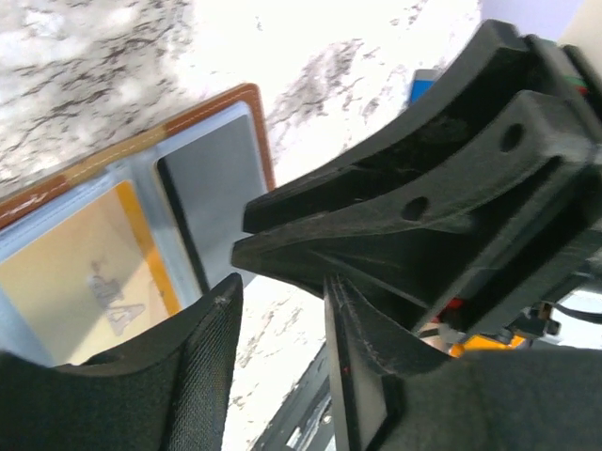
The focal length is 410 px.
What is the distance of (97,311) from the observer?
160 mm

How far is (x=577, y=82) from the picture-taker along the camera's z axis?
0.11m

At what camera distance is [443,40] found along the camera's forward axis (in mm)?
408

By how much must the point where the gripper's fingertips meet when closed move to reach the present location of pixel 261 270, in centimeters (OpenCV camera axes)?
(-1.0, -0.2, 1.8)

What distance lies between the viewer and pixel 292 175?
0.817 feet

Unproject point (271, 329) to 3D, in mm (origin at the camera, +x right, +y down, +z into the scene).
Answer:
(-20, 69, 271)

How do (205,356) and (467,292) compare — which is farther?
(467,292)

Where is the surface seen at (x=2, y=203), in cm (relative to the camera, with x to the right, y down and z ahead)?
(-9.2, -0.7, 12.5)

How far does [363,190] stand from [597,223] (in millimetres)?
80

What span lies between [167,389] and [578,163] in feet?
0.33

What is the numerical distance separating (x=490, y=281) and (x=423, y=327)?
1.36 inches

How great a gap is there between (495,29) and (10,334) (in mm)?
188

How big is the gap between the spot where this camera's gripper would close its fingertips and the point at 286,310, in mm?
137

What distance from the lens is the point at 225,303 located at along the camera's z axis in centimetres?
11.2

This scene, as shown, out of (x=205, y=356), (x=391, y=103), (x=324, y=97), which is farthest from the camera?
(x=391, y=103)

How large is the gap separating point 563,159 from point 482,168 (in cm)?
1.9

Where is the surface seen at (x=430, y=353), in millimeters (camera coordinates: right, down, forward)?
(24, 24, 75)

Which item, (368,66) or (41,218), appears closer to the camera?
(41,218)

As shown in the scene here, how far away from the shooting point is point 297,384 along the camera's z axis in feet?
1.06

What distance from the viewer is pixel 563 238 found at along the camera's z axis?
0.11 metres

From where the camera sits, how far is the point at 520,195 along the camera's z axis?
107 mm

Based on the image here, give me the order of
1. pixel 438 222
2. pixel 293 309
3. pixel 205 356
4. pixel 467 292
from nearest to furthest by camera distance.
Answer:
1. pixel 205 356
2. pixel 438 222
3. pixel 467 292
4. pixel 293 309

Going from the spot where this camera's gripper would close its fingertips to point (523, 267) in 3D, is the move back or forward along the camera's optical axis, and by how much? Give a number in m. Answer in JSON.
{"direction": "back", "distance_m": 0.022}

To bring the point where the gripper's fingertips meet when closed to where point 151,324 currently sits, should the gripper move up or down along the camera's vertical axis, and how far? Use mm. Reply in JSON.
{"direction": "down", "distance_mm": 24}

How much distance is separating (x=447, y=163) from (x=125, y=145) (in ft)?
0.38

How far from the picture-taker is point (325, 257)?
0.15m
